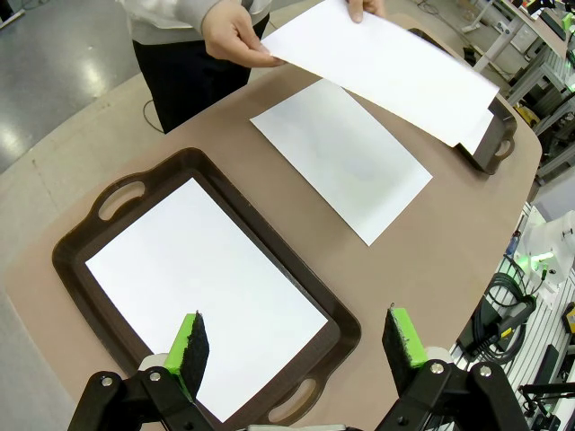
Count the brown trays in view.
There are two brown trays.
How far apart are the grey floor located at (44, 100) and the table located at (466, 252) in real space, point to point?
Approx. 84.1 inches
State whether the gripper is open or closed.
The gripper is open.
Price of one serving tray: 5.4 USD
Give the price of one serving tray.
One serving tray costs 5.4 USD.
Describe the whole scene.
A person stands at a tan table, holding white paper above its surface. Brown trays with handles and more white sheets are on the table, and the black and green fingers of a gripper show at the bottom. Cables and other equipment are visible off to the right.
whether the table located at (466, 252) is farther from the viewer than the grey floor located at (44, 100)
(yes/no)
No
